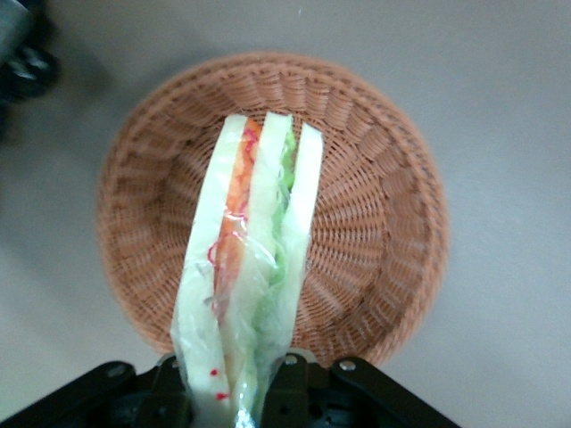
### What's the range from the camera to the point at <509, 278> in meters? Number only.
0.326

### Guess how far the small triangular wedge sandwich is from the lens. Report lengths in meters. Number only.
0.114

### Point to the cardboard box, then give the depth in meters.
not in view

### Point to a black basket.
no black basket visible

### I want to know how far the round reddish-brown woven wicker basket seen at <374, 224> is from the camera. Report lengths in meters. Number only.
0.313

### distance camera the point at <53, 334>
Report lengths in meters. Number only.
0.390

